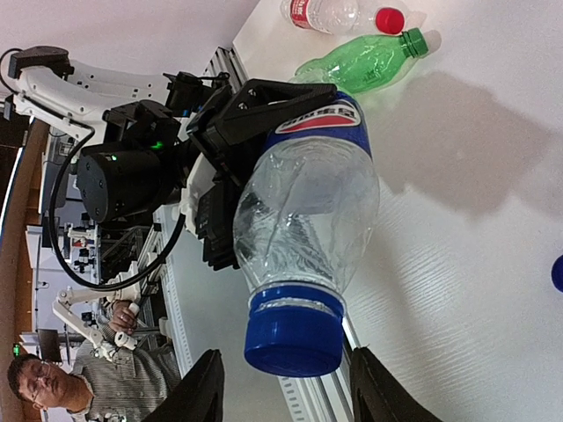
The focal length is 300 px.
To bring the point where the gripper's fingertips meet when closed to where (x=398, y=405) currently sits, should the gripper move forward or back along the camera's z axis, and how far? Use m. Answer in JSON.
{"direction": "back", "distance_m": 0.036}

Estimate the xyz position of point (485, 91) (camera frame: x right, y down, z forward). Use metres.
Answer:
(0.189, -0.111, 0.223)

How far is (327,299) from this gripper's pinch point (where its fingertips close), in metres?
0.027

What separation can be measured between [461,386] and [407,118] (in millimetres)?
275

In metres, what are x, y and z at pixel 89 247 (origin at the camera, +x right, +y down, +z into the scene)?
(-2.436, 0.472, 3.222)

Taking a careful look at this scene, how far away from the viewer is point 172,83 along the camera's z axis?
0.493 metres

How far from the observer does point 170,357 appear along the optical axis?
1.074 m

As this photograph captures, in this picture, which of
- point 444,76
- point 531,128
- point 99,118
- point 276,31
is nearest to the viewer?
point 531,128

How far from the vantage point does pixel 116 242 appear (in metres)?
3.518

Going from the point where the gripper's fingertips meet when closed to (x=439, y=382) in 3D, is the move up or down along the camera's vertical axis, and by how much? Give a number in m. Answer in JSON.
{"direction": "down", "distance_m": 0.113}

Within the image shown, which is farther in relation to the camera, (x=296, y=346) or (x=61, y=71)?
(x=61, y=71)

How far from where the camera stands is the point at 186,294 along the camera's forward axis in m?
0.693

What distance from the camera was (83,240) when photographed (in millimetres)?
3154

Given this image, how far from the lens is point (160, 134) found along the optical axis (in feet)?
0.918

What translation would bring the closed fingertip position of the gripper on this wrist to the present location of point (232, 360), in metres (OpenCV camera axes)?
(-0.095, 0.227, 0.414)

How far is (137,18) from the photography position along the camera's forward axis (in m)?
0.548

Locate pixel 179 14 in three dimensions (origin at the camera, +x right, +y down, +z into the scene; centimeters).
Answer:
(-24.6, -46.5, 58.2)

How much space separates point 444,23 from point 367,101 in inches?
5.30

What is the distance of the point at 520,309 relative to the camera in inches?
7.30

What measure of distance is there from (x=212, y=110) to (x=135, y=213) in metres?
0.104

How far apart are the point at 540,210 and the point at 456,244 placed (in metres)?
0.084

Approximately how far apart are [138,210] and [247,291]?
29.7 centimetres

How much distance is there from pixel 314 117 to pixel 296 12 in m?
0.304

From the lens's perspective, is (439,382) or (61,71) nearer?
(439,382)

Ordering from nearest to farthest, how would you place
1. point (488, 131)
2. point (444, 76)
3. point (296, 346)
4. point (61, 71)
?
point (296, 346) → point (488, 131) → point (444, 76) → point (61, 71)

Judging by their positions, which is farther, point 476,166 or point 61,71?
point 61,71

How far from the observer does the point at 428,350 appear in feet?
0.804
